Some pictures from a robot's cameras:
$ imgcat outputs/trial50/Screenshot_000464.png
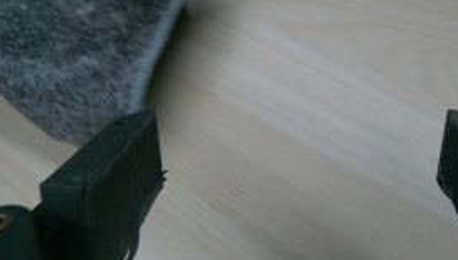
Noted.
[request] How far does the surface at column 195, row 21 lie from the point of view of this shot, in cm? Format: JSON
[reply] {"answer_cm": 21.4}
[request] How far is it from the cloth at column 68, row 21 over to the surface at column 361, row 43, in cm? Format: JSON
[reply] {"answer_cm": 14.2}
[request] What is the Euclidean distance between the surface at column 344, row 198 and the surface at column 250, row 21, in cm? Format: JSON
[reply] {"answer_cm": 11.2}
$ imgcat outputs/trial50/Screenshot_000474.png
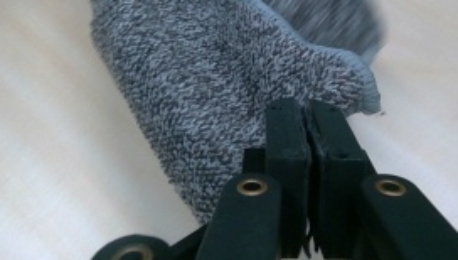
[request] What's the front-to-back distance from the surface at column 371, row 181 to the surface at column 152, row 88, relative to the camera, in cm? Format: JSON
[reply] {"answer_cm": 6.7}
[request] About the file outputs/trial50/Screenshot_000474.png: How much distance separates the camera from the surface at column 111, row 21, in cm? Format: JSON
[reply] {"answer_cm": 15.8}
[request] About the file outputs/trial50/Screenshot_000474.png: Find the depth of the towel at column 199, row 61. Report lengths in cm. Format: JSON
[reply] {"answer_cm": 14.1}
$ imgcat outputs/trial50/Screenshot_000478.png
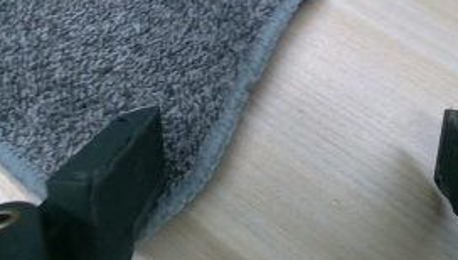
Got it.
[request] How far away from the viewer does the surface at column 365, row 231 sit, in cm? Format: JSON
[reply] {"answer_cm": 10.0}
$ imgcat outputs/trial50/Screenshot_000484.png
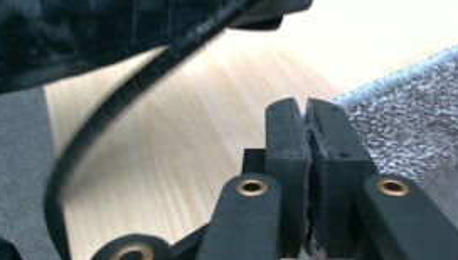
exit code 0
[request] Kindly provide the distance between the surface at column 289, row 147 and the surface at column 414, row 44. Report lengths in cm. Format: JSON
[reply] {"answer_cm": 30.1}
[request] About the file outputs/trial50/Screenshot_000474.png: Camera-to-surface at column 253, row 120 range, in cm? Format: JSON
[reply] {"answer_cm": 12.3}
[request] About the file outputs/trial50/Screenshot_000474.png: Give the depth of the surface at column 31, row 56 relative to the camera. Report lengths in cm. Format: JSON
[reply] {"answer_cm": 20.3}
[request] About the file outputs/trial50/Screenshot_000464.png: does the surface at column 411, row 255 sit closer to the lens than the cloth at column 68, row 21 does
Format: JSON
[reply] {"answer": true}
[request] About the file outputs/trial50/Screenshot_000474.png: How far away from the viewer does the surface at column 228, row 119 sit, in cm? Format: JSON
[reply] {"answer_cm": 12.4}
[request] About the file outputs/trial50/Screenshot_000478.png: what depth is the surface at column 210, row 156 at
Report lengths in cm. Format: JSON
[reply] {"answer_cm": 11.1}
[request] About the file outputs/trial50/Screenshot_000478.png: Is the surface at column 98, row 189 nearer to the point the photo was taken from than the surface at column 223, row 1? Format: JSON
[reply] {"answer": true}
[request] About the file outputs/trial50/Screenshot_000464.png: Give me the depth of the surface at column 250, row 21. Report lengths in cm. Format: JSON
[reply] {"answer_cm": 20.4}
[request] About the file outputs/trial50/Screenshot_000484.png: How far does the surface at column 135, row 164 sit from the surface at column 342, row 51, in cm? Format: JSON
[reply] {"answer_cm": 20.1}
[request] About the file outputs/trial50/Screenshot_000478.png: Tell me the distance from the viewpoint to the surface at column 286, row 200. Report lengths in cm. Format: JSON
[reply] {"answer_cm": 10.5}
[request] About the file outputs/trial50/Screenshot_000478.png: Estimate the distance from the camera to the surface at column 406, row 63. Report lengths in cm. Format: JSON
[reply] {"answer_cm": 11.6}
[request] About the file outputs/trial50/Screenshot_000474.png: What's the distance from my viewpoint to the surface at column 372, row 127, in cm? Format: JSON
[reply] {"answer_cm": 17.5}
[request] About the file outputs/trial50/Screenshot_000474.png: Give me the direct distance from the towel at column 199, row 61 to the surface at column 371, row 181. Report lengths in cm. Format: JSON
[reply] {"answer_cm": 8.9}
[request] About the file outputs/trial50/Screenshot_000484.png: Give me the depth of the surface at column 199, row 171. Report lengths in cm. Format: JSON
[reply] {"answer_cm": 24.8}
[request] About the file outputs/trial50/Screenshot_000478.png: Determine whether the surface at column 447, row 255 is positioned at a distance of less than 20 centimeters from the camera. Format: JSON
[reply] {"answer": true}
